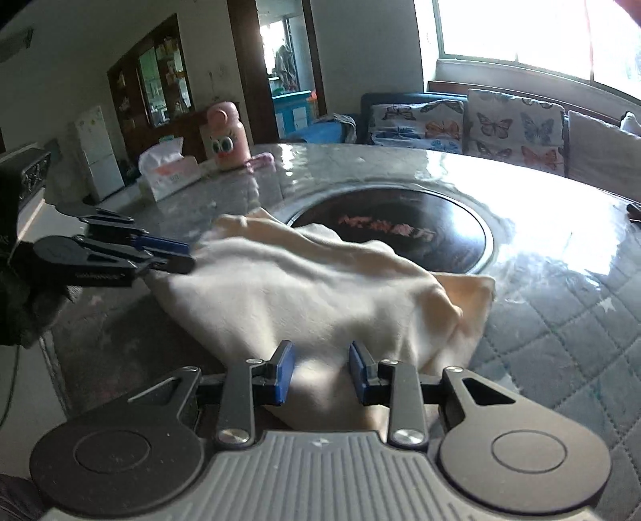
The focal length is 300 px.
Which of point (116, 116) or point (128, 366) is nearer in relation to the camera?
point (128, 366)

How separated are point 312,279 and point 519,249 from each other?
0.714ft

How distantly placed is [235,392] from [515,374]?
0.564 feet

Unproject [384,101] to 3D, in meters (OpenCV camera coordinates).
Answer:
(0.424, -1.168, 1.688)

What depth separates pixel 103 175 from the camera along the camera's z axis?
3.344m

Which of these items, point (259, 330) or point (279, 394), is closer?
point (279, 394)

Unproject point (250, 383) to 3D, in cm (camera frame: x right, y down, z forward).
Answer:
(-2.0, 3.1, 8.2)

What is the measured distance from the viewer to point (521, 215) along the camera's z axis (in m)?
0.311

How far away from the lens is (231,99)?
95.12 inches

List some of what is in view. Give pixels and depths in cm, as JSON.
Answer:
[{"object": "tissue box", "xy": [170, 172], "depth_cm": 53.3}, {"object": "pink bottle", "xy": [225, 138], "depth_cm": 56.0}]

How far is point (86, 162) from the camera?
3.049m

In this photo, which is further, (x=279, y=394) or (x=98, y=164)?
(x=98, y=164)

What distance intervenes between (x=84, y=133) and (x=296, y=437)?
4.858 meters

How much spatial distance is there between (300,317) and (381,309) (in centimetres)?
4.8

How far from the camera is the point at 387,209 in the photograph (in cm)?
36.3

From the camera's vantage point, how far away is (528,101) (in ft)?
3.682

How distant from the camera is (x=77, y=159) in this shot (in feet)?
10.014

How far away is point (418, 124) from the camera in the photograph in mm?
1536
